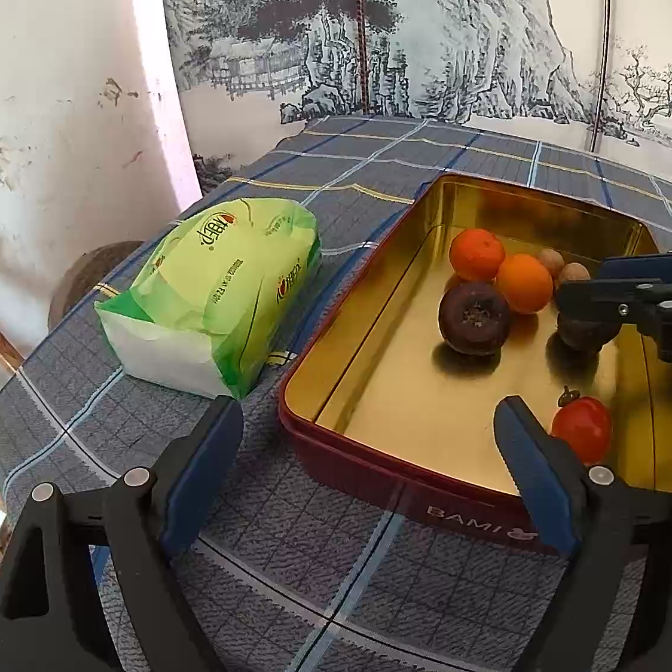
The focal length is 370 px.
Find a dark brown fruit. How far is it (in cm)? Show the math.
Position in the image: (475, 314)
Edges: (474, 281), (474, 355)
Size in the image = 355 − 281 = 74 px
True size ≈ 4.0 cm
Depth = focal length × true size ÷ size in the image = 370 × 4.0 ÷ 74 = 20.0 cm
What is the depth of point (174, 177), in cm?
92.2
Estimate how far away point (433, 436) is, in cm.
16.6
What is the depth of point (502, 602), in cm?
10.1
